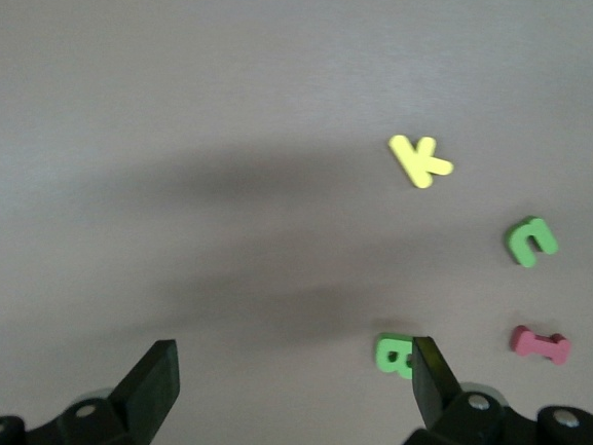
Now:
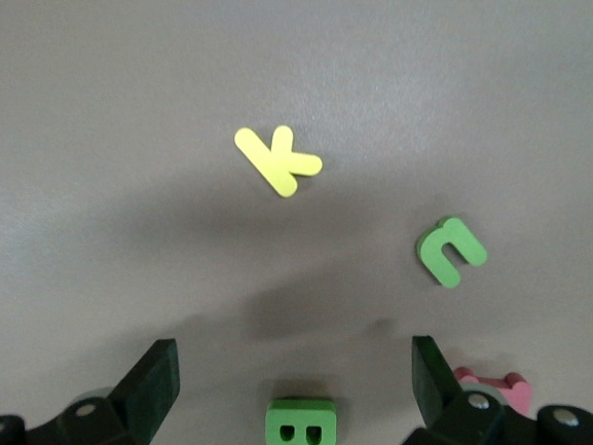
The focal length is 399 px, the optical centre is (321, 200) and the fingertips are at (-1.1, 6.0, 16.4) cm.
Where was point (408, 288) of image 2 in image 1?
[495, 263]
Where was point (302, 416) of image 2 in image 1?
[404, 345]
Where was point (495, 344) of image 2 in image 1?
[550, 311]
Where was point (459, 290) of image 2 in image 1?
[533, 269]
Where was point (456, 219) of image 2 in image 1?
[540, 219]
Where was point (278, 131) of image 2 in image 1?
[424, 140]
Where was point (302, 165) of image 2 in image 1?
[437, 167]
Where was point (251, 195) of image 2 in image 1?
[392, 183]
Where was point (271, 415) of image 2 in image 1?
[383, 343]
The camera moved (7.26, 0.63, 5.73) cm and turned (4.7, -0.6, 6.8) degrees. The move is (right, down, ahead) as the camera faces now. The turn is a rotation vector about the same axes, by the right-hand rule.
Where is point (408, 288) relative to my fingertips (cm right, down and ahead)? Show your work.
In image 1: (495, 263)
Lens distortion: small
With the camera's turn undone = (495, 263) rotated by (-4.7, 0.6, -6.8) degrees = (511, 275)
Parallax in x = 511 - 408 = 103 px
Pixels from centre = 511 - 321 = 190 px
Depth = (focal length · move right - pixels from centre · move ahead) / parallax = (399 · 7.26 - 190 · 5.73) / 103 = (2896.74 - 1088.7) / 103 = 1808.04 / 103 = 17.6 cm
Right of the camera = (x - centre x) · depth / focal length = (408 - 321) · 17.6 / 399 = 3.8 cm
Down from the camera = (y - centre y) · depth / focal length = (288 - 200) · 17.6 / 399 = 3.9 cm
From the fingertips = (right, down, depth) - fingertips = (3.8, 3.9, 17.6) - (-1.1, 6.0, 16.4) = (4.9, -2.1, 1.2) cm
Between the fingers? no
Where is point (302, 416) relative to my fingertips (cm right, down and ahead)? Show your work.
In image 1: (404, 345)
Lens distortion: small
With the camera's turn undone = (404, 345) rotated by (-4.7, 0.6, -6.8) degrees = (430, 372)
Parallax in x = 430 - 302 = 128 px
Pixels from centre = 430 - 321 = 109 px
Depth = (focal length · move right - pixels from centre · move ahead) / parallax = (399 · 7.26 - 109 · 5.73) / 128 = (2896.74 - 624.57) / 128 = 2272.17 / 128 = 17.8 cm
Right of the camera ≈ -0.9 cm
Down from the camera ≈ 9.8 cm
From the fingertips = (right, down, depth) - fingertips = (-0.9, 9.8, 17.8) - (-1.1, 6.0, 16.4) = (0.2, 3.8, 1.4) cm
Between the fingers? no
